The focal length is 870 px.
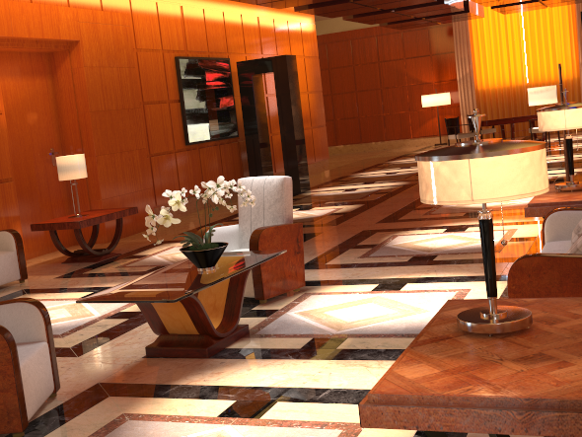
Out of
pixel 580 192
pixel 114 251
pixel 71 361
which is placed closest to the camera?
pixel 71 361

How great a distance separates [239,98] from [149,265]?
7.55 m

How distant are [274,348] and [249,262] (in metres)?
0.68

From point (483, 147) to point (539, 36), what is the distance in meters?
23.3

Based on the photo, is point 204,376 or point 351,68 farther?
point 351,68

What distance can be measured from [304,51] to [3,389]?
16.3m

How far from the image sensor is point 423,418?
8.52 ft

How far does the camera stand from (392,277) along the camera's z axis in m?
7.42

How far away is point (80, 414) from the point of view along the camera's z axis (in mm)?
4655

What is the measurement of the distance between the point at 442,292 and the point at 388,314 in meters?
0.69

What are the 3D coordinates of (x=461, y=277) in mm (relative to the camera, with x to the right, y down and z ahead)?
(1368, 477, 7127)

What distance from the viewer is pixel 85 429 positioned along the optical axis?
4.42 metres

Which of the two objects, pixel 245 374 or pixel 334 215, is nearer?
pixel 245 374

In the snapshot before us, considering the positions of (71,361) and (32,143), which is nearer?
(71,361)

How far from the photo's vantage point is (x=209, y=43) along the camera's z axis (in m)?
15.4

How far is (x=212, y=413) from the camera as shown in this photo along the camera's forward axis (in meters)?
4.46

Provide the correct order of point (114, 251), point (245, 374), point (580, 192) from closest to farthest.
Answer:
point (245, 374) < point (580, 192) < point (114, 251)

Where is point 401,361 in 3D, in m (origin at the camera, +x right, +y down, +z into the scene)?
(0.37, 0.48, 2.97)

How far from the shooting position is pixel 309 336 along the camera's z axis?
5778 mm

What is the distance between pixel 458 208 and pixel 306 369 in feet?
22.0

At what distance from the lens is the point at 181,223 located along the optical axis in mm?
13178

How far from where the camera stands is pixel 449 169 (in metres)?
3.02

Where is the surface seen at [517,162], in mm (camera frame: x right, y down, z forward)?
(759, -189, 2977)
